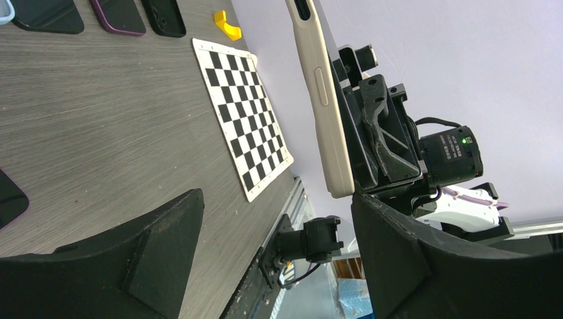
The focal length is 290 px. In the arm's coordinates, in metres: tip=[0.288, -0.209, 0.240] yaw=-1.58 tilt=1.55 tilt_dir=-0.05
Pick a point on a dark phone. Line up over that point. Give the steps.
Dark phone: pixel (44, 16)
Spot straight below the gripper: (27, 261)
Gap right in the picture ~ -0.100 m, after correcting for the viewing angle (in raw pixels, the point is right of the landing spot)
Gap up in the picture ~ 0.215 m
Picture right, in the arm's axes = (cos(yaw), sin(yaw)) = (cos(-1.58), sin(-1.58)) = (-0.009, -1.000)
Picture up, in the arm's axes = (-sin(yaw), cos(yaw)) = (1.000, -0.009)
Move = gap right * picture right + gap up * picture up = -0.100 * (-0.009, -1.000) + 0.215 * (1.000, -0.009) = (0.216, 0.098) m
Goal = tip + move = (0.288, -0.209) + (0.216, 0.098) = (0.504, -0.111) m
Distance to move = sqrt(0.216**2 + 0.098**2) = 0.237 m
Lined up already (within 0.02 m)? 0.237 >= 0.02, so no
